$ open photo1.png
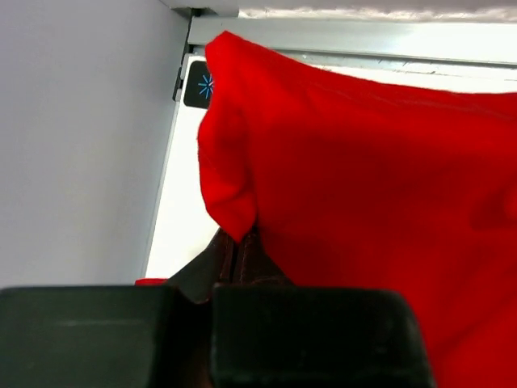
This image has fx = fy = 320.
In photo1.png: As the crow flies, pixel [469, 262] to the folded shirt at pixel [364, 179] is 7 centimetres.
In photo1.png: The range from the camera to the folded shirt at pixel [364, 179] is 16 centimetres.
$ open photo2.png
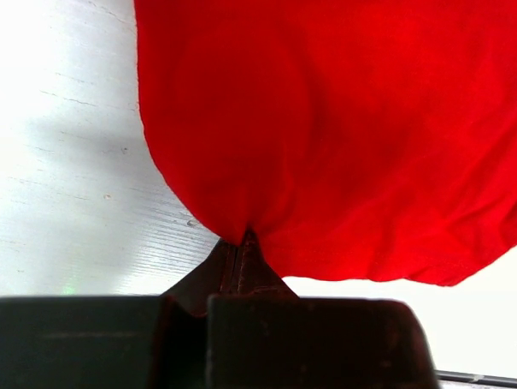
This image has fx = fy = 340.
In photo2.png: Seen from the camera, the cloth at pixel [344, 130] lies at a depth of 11 centimetres.
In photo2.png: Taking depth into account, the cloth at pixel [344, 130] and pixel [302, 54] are 3 centimetres apart.
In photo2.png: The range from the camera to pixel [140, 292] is 18 centimetres.
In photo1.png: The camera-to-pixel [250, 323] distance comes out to 3 centimetres.
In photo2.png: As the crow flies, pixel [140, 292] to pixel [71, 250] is 5 centimetres.
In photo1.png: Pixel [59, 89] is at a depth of 19 centimetres.
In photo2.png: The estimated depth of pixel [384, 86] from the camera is 10 centimetres.
